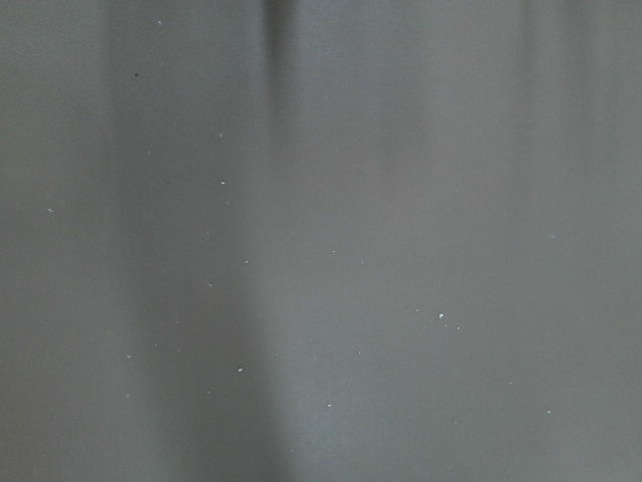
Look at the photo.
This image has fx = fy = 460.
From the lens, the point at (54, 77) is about 35.5 cm away.
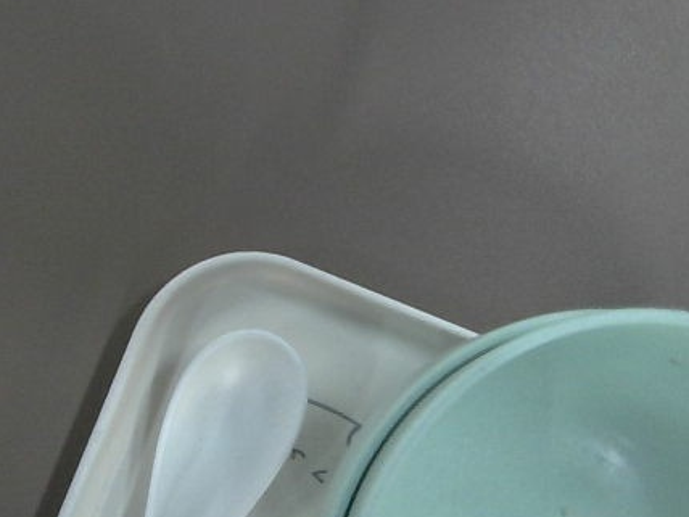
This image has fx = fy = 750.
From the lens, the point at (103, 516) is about 21.1 cm away.
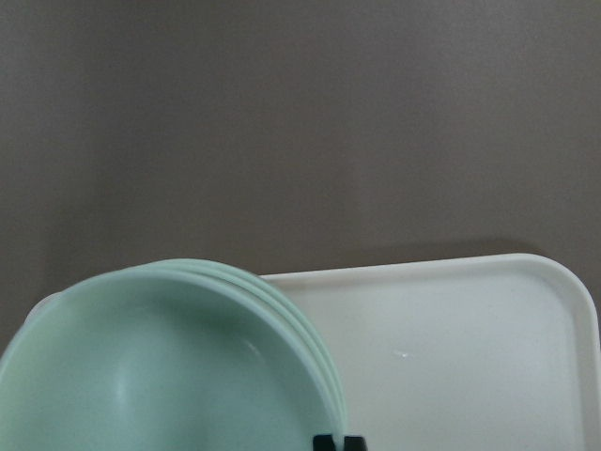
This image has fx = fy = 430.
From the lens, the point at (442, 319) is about 22.5 cm away.
